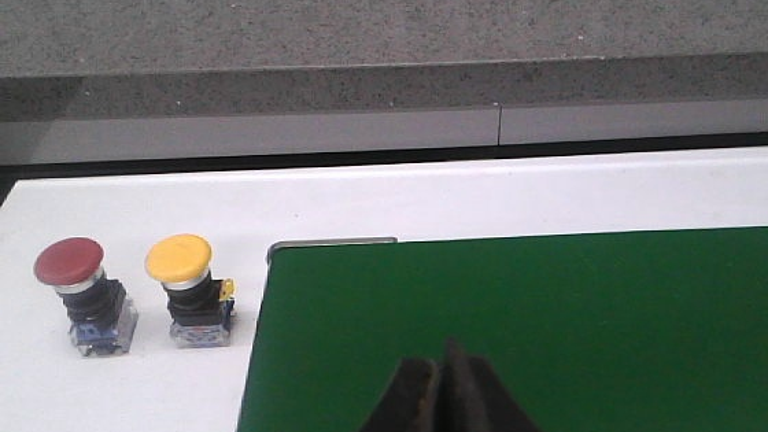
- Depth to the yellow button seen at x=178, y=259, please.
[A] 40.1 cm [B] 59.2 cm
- [A]
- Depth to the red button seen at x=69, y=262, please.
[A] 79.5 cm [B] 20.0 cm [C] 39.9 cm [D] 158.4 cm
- [C]
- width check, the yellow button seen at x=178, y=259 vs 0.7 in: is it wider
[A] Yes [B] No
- [A]
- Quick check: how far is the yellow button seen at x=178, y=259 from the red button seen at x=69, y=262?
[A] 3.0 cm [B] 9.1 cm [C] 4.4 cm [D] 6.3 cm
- [D]
